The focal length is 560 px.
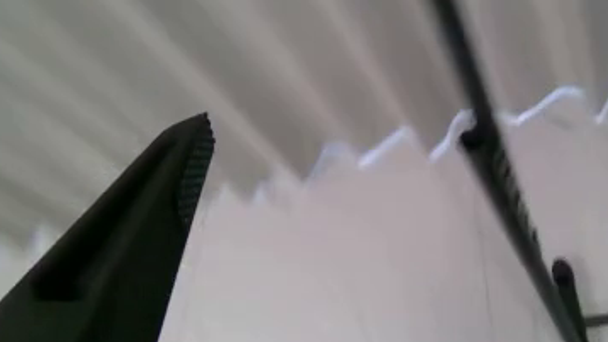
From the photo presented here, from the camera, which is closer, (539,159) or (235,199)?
(539,159)

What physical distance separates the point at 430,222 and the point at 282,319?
406 mm

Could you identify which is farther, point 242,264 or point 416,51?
point 242,264

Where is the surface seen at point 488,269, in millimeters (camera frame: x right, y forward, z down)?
(388, 1125, 207)

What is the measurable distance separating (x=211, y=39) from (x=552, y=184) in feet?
2.637

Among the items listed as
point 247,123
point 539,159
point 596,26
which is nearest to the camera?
point 596,26

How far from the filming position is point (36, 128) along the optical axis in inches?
57.76

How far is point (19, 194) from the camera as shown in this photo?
1667mm

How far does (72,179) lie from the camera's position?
1.604 m

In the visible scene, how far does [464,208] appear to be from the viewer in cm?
122.6

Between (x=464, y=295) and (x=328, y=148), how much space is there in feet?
1.791

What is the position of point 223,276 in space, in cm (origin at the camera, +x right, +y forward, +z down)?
(-19.6, 145.4, 26.7)

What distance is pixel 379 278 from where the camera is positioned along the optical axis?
1.236 meters

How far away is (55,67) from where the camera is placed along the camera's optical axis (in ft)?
4.230

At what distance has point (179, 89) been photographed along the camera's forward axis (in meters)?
1.323

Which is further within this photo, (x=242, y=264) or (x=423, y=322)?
(x=242, y=264)

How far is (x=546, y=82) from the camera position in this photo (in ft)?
3.941

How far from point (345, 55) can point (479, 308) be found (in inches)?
23.67

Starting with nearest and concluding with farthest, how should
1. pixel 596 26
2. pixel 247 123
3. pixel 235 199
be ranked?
pixel 596 26 → pixel 247 123 → pixel 235 199

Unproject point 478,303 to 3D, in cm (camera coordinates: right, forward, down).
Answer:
(35.6, 109.7, 27.0)

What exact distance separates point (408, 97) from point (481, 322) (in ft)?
1.679

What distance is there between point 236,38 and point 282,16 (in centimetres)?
13.0

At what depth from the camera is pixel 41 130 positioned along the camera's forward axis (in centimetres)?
147.2
